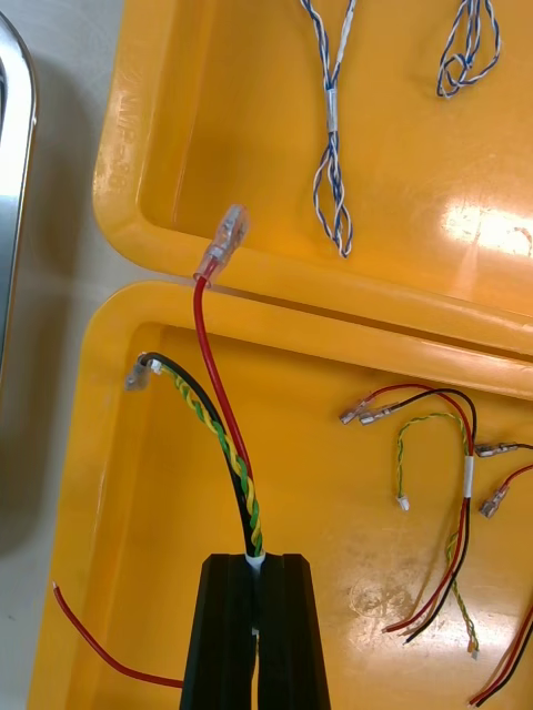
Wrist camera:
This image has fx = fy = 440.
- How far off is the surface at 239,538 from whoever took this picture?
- About 241 millimeters
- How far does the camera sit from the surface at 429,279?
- About 225 millimeters
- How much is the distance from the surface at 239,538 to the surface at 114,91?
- About 216 millimeters
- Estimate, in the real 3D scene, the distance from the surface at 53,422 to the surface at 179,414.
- About 66 millimeters
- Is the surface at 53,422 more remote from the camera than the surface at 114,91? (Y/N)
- Y
